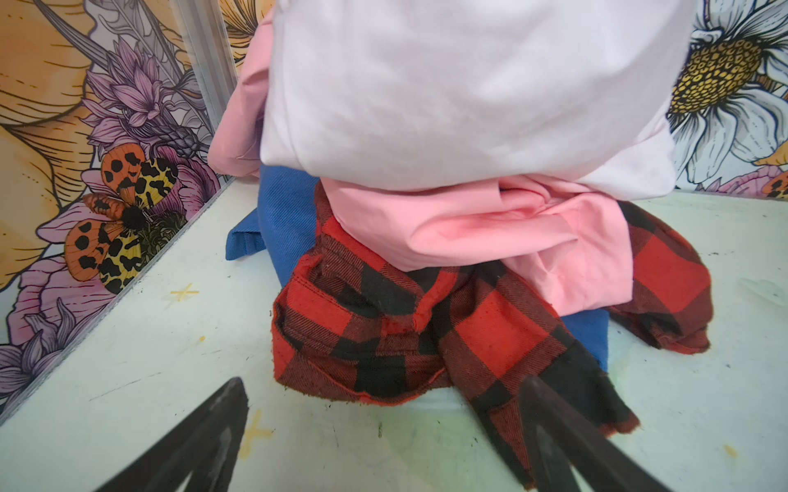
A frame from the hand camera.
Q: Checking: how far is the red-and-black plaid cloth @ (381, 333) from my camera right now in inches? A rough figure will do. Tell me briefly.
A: It's about 6 in away.
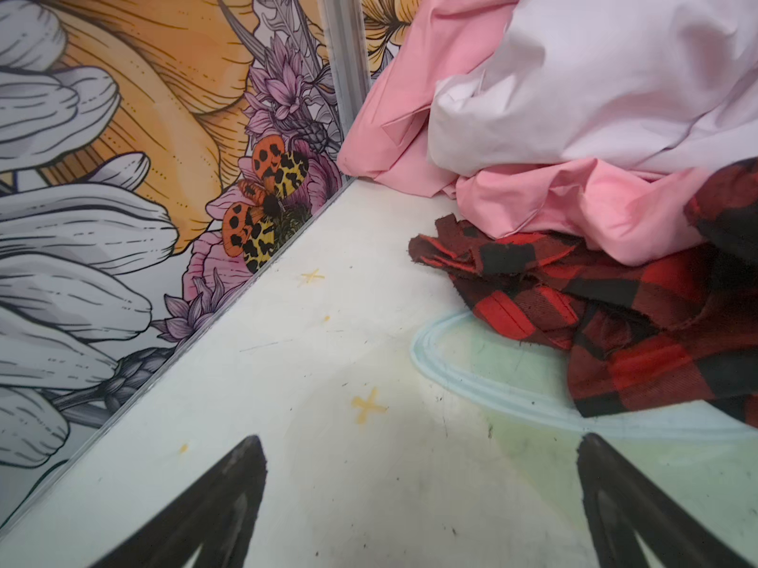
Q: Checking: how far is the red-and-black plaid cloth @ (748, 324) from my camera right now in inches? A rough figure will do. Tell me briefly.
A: It's about 6 in away.
